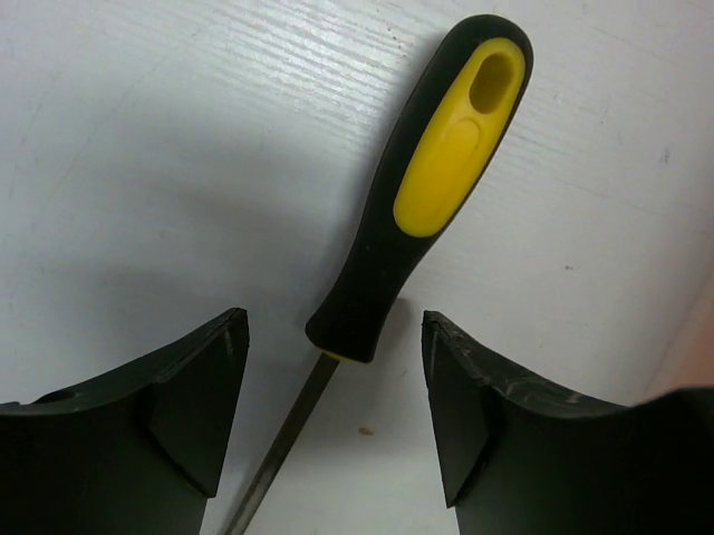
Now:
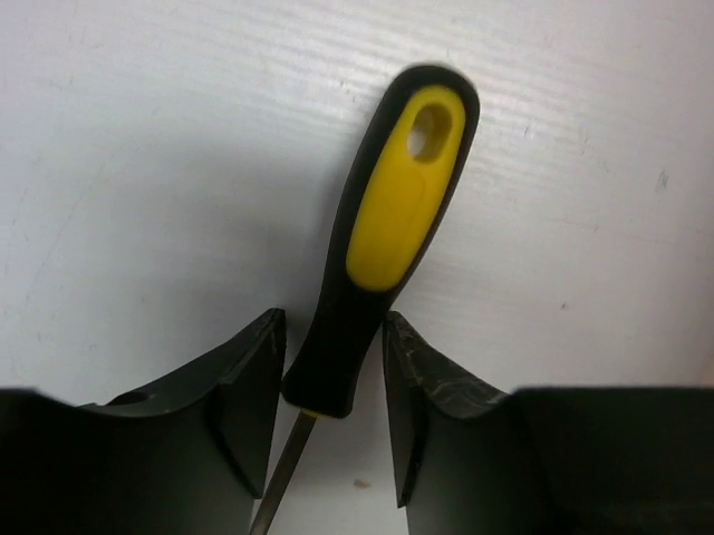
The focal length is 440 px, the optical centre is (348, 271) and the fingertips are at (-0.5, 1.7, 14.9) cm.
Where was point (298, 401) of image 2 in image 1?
[321, 344]
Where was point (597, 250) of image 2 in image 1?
[602, 216]
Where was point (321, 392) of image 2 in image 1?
[347, 336]
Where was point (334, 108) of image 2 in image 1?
[379, 53]
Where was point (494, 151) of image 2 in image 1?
[524, 114]
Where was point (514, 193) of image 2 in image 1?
[537, 155]
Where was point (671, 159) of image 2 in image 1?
[675, 138]
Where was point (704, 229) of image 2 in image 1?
[698, 205]
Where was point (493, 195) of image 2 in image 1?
[518, 156]
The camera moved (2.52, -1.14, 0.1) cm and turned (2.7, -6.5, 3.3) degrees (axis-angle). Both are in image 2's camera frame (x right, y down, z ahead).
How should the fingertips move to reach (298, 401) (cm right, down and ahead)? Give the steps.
In image 1: (321, 344)
Lens distortion: small
Corrected for the turn = (321, 344) rotated by (-2.7, 6.5, -3.3) degrees = (376, 366)
Disparity in x = 376 - 298 = 78 px
Pixels from centre = 376 - 348 = 28 px
Depth = (focal length * move right - pixels from centre * move ahead) / disparity = (440 * 2.52 - 28 * 0.1) / 78 = (1108.8 - 2.8) / 78 = 1106 / 78 = 14.2 cm
Right of the camera = (x - centre x) * depth / focal length = (298 - 348) * 14.2 / 440 = -1.6 cm
Down from the camera = (y - centre y) * depth / focal length = (401 - 271) * 14.2 / 440 = 4.2 cm
Offset = (right, down, depth) - fingertips = (-1.6, 4.2, 14.2) - (-0.5, 1.7, 14.9) = (-1.1, 2.5, -0.7) cm
Between the fingers? maybe
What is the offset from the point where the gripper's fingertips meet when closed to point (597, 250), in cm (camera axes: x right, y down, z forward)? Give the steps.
In image 1: (602, 216)
Lens distortion: small
Corrected for the turn = (602, 216) rotated by (-2.7, 6.5, -3.3) degrees = (668, 217)
Disparity in x = 668 - 597 = 71 px
Pixels from centre = 668 - 348 = 320 px
Depth = (focal length * move right - pixels from centre * move ahead) / disparity = (440 * 2.52 - 320 * 0.1) / 71 = (1108.8 - 32) / 71 = 1076.8 / 71 = 15.2 cm
Right of the camera = (x - centre x) * depth / focal length = (597 - 348) * 15.2 / 440 = 8.6 cm
Down from the camera = (y - centre y) * depth / focal length = (250 - 271) * 15.2 / 440 = -0.7 cm
Offset = (right, down, depth) - fingertips = (8.6, -0.7, 15.2) - (-0.5, 1.7, 14.9) = (9.1, -2.4, 0.3) cm
Between the fingers? no
